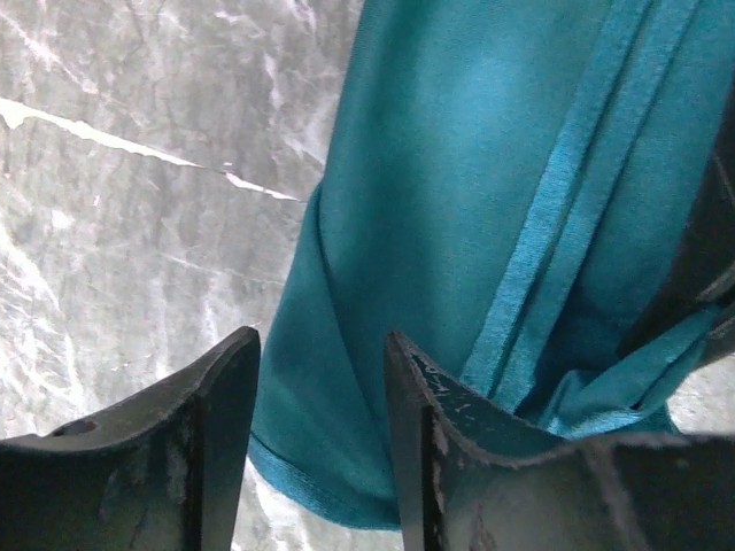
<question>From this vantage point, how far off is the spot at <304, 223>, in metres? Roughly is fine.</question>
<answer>Approx. 0.16 m</answer>
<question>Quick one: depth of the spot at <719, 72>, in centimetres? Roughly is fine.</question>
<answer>Approx. 14 cm</answer>
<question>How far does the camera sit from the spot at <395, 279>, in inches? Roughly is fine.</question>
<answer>Approx. 6 in</answer>
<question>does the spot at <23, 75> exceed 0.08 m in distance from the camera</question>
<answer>Yep</answer>
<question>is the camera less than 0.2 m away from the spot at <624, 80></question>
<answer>Yep</answer>
